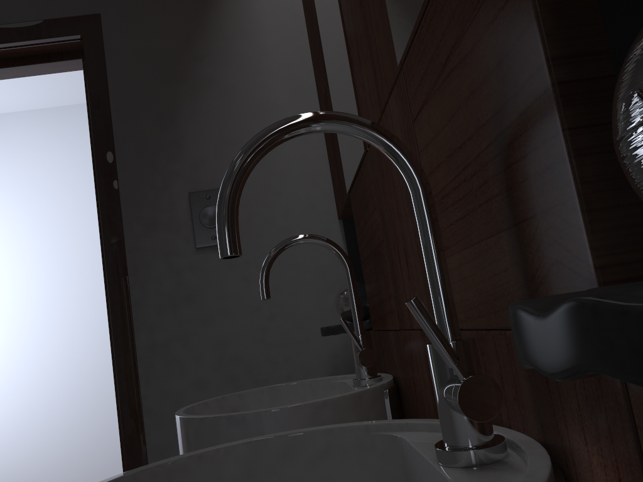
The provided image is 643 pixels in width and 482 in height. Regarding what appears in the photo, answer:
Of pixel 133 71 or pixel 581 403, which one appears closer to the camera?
pixel 581 403

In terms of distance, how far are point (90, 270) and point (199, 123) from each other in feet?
5.96

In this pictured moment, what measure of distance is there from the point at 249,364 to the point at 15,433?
2127mm

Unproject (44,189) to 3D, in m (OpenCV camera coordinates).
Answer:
(-1.57, -0.29, 3.16)

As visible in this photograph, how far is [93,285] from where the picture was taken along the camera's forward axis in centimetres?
309

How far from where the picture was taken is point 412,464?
539 mm

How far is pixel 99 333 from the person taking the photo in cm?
305

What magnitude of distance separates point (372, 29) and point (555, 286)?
1.79 ft

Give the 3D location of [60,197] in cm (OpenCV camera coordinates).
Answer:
(-148, -25, 316)

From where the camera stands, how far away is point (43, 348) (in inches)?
119

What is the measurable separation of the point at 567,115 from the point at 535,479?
0.73 feet

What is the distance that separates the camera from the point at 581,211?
33 centimetres

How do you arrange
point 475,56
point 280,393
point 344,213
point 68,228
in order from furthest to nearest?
point 68,228 → point 344,213 → point 280,393 → point 475,56

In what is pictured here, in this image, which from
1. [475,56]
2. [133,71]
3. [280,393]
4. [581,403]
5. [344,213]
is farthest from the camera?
[133,71]

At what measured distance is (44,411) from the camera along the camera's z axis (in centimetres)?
298

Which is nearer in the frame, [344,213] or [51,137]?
[344,213]

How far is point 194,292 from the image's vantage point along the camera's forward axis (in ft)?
5.09

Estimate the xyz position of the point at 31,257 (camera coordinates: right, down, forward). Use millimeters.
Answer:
(-1617, 93, 3100)

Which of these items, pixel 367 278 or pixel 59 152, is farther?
pixel 59 152

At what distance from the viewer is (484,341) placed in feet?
1.71

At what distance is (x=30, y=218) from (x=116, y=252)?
1912 mm

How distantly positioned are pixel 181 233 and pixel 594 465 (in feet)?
4.46

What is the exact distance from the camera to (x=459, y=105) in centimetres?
50
